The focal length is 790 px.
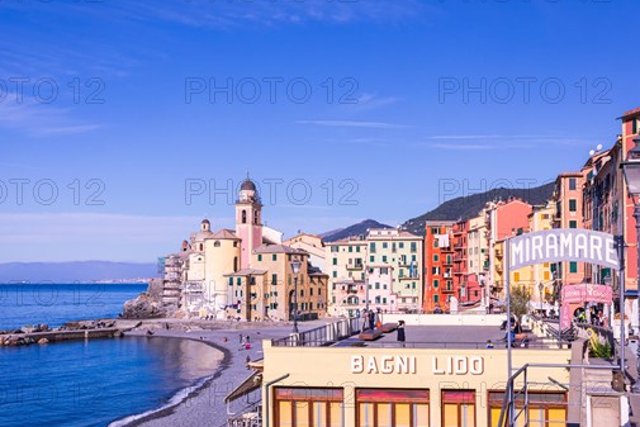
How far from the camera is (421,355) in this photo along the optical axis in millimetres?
23632

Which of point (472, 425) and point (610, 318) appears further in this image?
point (610, 318)

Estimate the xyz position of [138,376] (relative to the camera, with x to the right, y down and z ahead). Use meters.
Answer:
(-18.21, 16.43, 79.31)

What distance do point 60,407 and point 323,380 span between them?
4591 cm

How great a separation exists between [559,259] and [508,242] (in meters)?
0.86

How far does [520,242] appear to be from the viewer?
12.8m

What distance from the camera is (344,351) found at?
79.2ft

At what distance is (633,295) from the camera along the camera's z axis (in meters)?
50.5

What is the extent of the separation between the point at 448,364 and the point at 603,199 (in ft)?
137

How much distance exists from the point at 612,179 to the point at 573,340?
1262 inches

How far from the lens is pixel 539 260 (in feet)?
41.8

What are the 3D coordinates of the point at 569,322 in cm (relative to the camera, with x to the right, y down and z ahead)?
(912, 399, 2910)

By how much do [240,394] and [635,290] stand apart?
33354mm

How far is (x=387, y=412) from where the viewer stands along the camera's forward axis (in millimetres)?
23870

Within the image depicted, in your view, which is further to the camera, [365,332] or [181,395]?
[181,395]

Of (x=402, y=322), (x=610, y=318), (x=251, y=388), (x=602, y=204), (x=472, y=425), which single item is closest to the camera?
(x=472, y=425)

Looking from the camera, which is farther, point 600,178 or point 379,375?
point 600,178

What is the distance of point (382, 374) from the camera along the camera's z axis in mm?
23918

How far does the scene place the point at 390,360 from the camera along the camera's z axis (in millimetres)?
23820

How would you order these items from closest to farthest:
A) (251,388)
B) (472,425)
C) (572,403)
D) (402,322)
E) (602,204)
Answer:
(572,403)
(472,425)
(251,388)
(402,322)
(602,204)

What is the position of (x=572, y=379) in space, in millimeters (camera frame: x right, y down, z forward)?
(6408, 4221, 20208)

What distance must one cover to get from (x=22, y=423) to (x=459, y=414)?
42.8 meters

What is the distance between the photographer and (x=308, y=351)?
24476 mm
